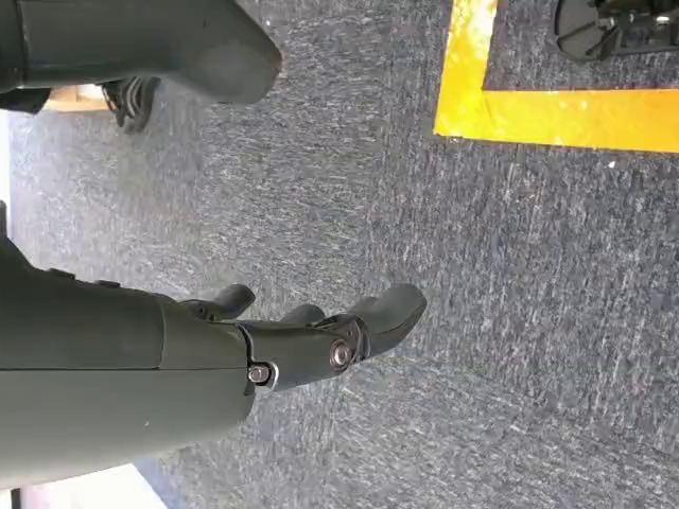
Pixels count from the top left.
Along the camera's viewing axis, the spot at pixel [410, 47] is 64 cm out.
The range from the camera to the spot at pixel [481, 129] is 59 cm.
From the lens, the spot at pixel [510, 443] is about 61 cm away.
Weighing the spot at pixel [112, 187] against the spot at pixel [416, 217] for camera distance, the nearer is the spot at pixel [416, 217].
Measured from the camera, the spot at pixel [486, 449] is 63 cm away.
